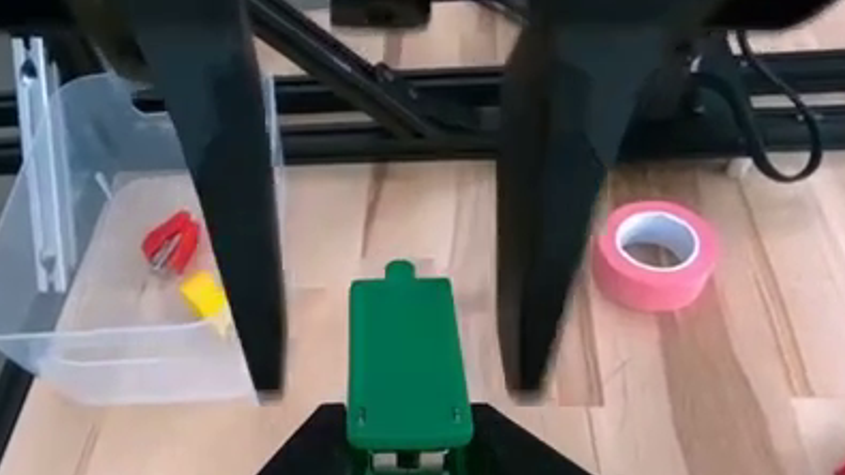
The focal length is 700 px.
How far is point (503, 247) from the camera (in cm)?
11.7
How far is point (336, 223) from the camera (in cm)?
44.5
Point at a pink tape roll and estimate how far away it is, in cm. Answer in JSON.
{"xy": [655, 289], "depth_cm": 36.3}
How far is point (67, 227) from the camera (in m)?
0.45
